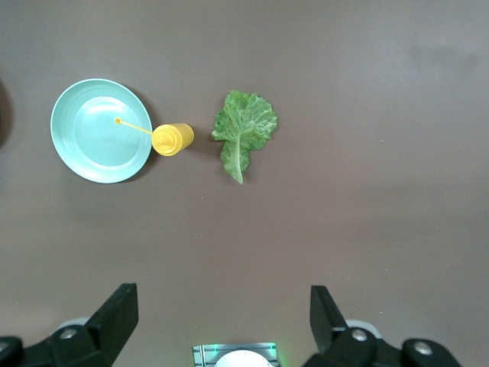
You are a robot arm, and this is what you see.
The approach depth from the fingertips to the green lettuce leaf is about forty-two centimetres.
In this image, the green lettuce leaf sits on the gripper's right.
